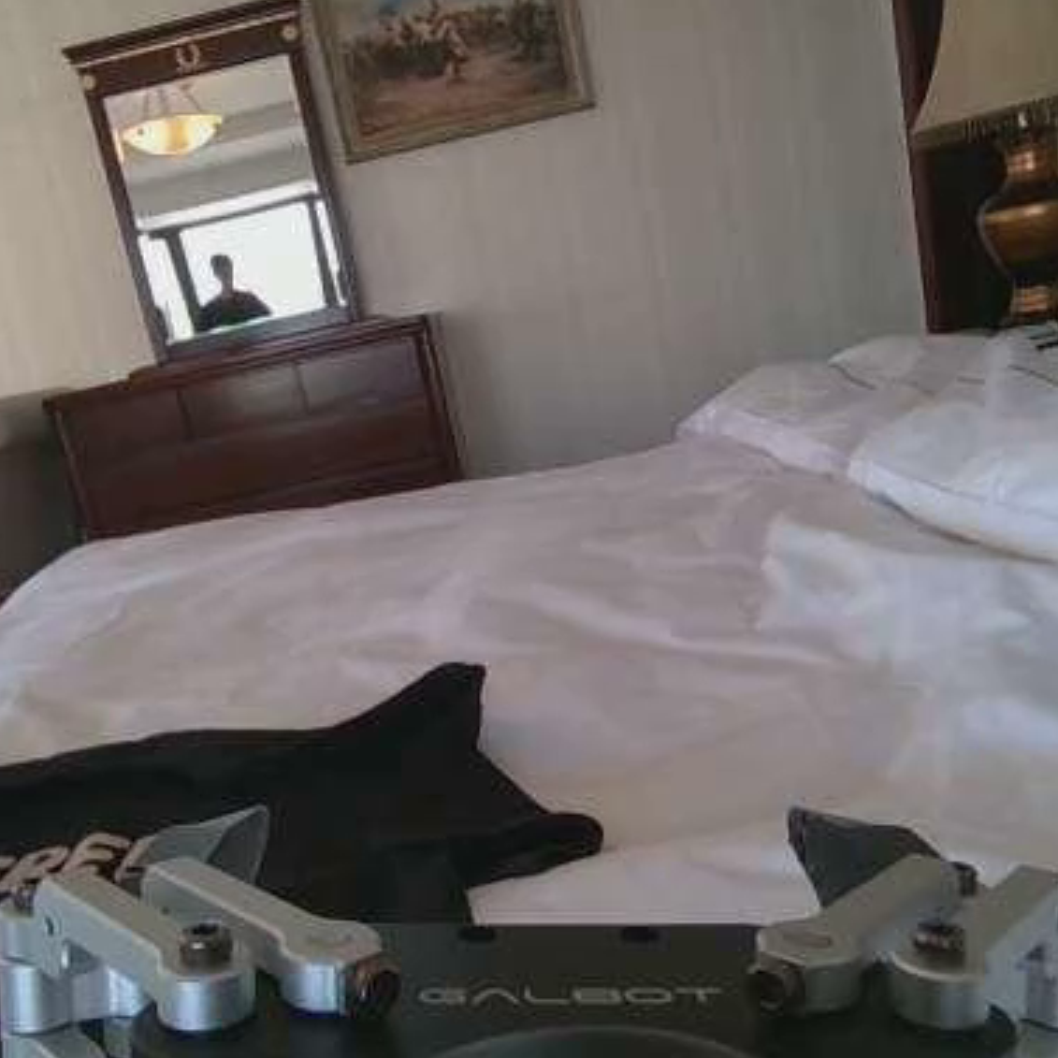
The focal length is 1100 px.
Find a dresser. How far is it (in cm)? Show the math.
Pixel: (318, 416)
Edges: (68, 467), (445, 394)
Size in the image = sqrt((445 - 68)^2 + (467 - 394)^2) = 384 px
Actual size ≈ 114.8 cm
Depth = focal length * actual size / size in the image = 1100 * 114.8 / 384 = 328.9 cm
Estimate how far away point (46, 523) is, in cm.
345.8
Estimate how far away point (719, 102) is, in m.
3.450
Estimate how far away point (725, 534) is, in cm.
103.0
